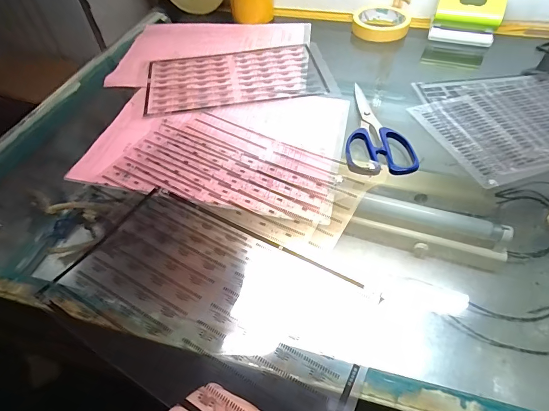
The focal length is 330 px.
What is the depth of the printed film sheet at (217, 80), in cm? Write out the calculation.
Edges: (146, 88), (307, 70)
Real size parallel to the image plane ≈ 24.3 cm
Size in pixels = √((307 - 146)² + (88 - 70)²) = 162 px
Distance from the camera = focal length · real size / size in pixels = 330 · 24.3 / 162 = 49.5 cm
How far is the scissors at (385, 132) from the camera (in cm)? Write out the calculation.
Edges: (353, 92), (419, 166)
Real size parallel to the image plane ≈ 12.2 cm
Size in pixels = √((419 - 353)² + (166 - 92)²) = 99 px
Distance from the camera = focal length · real size / size in pixels = 330 · 12.2 / 99 = 40.7 cm
